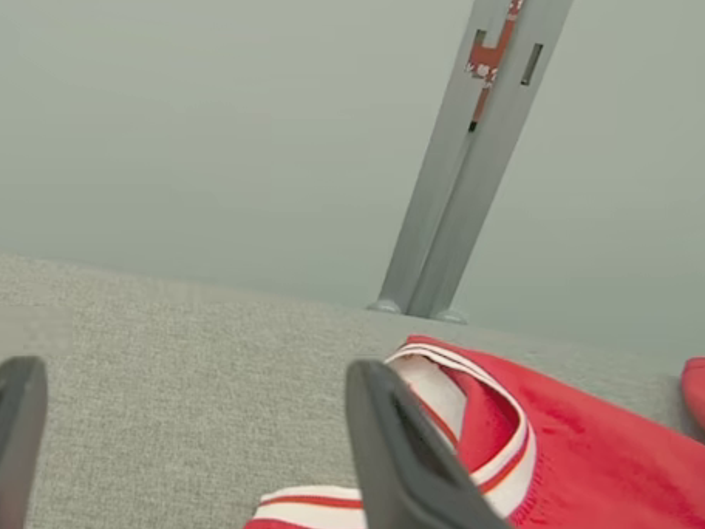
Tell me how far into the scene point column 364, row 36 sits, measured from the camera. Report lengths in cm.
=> 68.7 centimetres
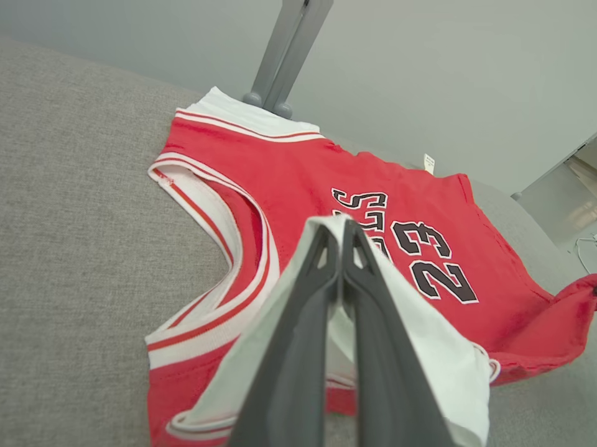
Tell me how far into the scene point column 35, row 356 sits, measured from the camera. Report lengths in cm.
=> 13.9 centimetres
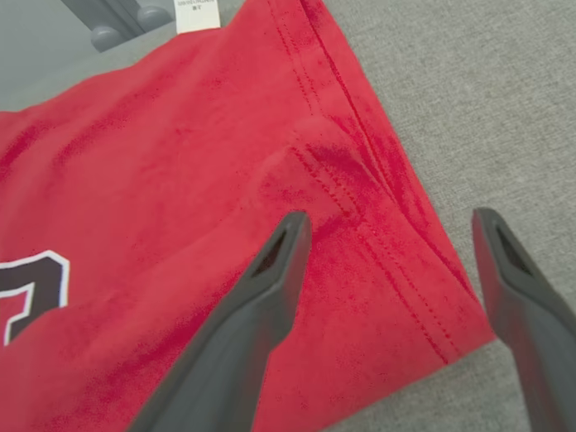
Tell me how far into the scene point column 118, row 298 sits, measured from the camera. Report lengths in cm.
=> 17.5 centimetres
